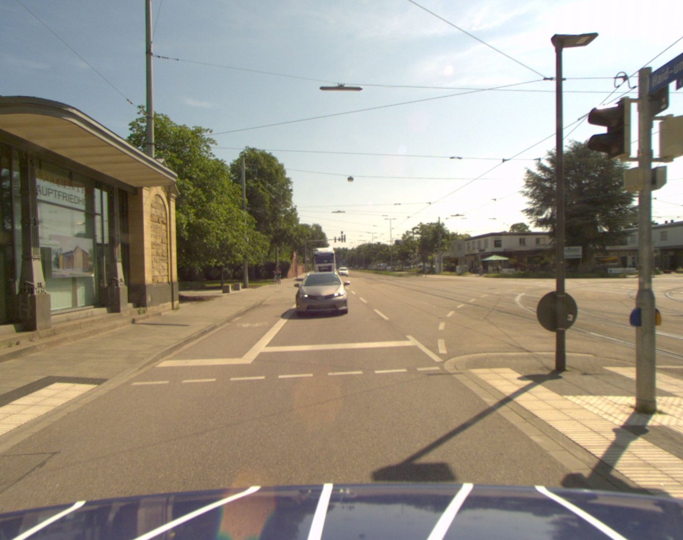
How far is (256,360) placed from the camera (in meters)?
7.69

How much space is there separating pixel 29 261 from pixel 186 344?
12.1ft

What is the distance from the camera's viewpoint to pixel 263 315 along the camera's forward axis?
15.4 m

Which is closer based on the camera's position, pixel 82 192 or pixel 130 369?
pixel 130 369

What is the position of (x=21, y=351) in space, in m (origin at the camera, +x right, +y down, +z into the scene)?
(-5.87, 1.49, 7.32)

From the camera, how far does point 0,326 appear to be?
24.0 feet

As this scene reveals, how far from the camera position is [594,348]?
27.8ft

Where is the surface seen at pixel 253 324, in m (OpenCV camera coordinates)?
(-2.82, 1.72, 12.91)

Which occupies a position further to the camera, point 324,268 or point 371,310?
point 324,268

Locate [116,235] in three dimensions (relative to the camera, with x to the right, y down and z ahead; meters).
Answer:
(-6.38, -0.98, 11.48)

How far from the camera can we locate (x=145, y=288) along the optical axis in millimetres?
13114

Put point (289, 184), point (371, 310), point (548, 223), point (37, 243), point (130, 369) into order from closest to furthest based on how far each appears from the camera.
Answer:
1. point (130, 369)
2. point (37, 243)
3. point (371, 310)
4. point (289, 184)
5. point (548, 223)

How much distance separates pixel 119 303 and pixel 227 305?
629 centimetres

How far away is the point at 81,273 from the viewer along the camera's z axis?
10.8m

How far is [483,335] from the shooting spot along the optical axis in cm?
981

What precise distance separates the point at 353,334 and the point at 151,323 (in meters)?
6.13

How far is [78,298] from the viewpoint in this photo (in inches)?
418

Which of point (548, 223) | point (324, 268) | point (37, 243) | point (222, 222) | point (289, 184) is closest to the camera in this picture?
point (37, 243)

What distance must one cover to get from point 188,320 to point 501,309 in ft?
37.3

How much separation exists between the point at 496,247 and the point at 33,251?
232ft

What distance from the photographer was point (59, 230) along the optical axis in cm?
991

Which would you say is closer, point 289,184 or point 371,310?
point 371,310

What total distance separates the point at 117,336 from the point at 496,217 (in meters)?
29.8
